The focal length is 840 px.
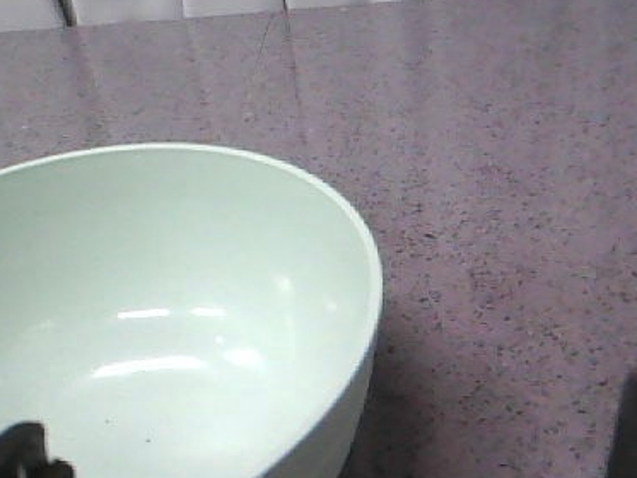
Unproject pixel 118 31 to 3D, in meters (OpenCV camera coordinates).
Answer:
(-0.174, -0.181, 0.737)

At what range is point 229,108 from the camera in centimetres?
59.1

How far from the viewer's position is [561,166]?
47.8 centimetres

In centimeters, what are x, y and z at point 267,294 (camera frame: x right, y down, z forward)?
(-2.0, 2.2, 33.4)

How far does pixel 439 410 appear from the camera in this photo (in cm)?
33.5

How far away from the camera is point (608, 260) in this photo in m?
0.403

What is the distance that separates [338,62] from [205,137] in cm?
13.6

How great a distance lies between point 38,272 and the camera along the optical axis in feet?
1.127

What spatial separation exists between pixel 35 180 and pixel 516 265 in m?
0.223

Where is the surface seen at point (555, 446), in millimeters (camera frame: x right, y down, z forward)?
(88, 77, 314)

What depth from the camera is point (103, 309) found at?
35.5 centimetres

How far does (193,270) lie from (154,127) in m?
0.252

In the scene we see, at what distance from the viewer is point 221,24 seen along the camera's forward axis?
72.7 centimetres

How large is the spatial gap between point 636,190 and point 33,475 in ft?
1.325

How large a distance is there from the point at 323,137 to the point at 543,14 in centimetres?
24.3

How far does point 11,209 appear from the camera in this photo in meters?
0.333

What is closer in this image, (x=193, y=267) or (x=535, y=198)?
(x=193, y=267)

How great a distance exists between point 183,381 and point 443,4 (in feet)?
1.560

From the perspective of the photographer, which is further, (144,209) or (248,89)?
(248,89)

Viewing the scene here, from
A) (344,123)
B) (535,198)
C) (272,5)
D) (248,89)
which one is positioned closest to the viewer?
(535,198)

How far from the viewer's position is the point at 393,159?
50.4cm

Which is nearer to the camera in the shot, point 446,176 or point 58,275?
point 58,275

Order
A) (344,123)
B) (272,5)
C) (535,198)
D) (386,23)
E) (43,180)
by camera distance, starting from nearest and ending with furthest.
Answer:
1. (43,180)
2. (535,198)
3. (344,123)
4. (386,23)
5. (272,5)
